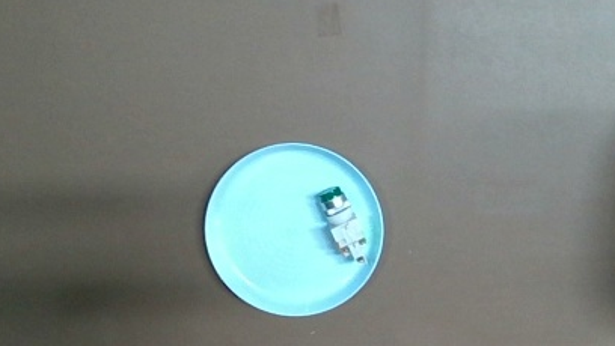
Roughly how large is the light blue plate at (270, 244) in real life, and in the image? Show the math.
True span: about 18.5 cm
Opposite edges: (205, 229), (383, 229)
Span in pixels = 383 - 205 = 178 px
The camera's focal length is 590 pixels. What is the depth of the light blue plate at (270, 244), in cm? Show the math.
Distance from the camera = focal length * true span / span in pixels = 590 * 18.5 / 178 = 61.3 cm
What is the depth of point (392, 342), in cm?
65.1
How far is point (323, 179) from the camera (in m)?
0.604
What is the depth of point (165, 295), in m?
0.637
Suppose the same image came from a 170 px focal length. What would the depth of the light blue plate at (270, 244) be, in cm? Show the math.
Distance from the camera = focal length * true span / span in pixels = 170 * 18.5 / 178 = 17.7 cm
